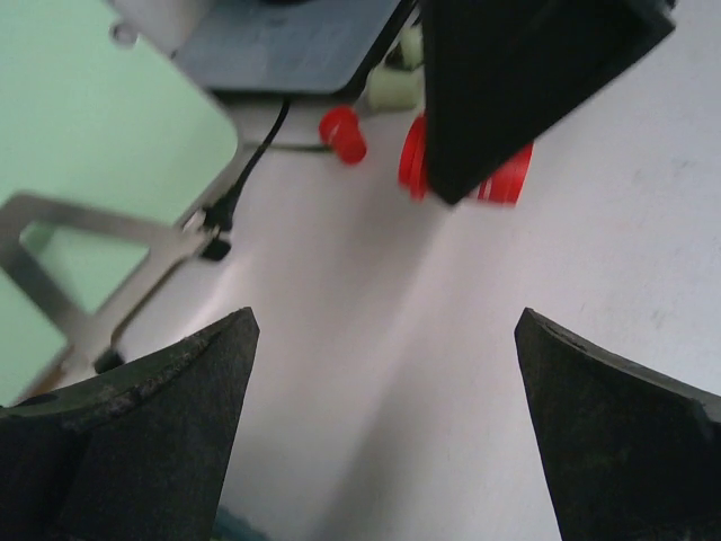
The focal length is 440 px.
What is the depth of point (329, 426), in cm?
27.5
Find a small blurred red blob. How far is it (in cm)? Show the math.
Position in the image: (345, 133)
Edges: (333, 108), (351, 165)
Size in the image = sqrt((351 - 333)^2 + (165 - 108)^2) = 60 px
Actual size: about 5.1 cm
Distance = focal length * actual size / size in the image = 440 * 5.1 / 60 = 37.4 cm
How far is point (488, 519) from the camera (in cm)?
21.8
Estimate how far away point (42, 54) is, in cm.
30.9
